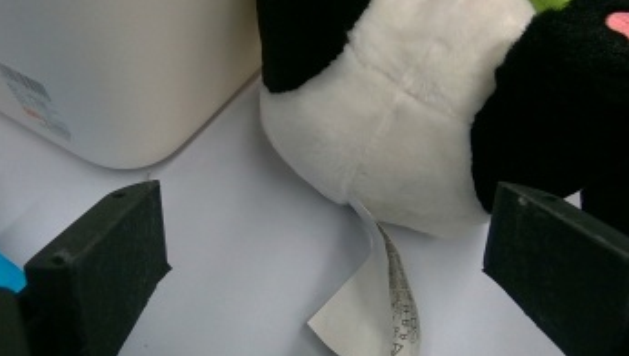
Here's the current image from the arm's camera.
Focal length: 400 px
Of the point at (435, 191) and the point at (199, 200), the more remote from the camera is the point at (199, 200).
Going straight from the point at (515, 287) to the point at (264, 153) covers 152 millimeters.
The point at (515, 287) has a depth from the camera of 92 millimeters.
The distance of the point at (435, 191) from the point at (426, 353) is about 74 millimeters.
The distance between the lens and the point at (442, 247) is 206 millimeters.
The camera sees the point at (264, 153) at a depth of 220 millimeters.
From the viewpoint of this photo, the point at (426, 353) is 175 millimeters away.
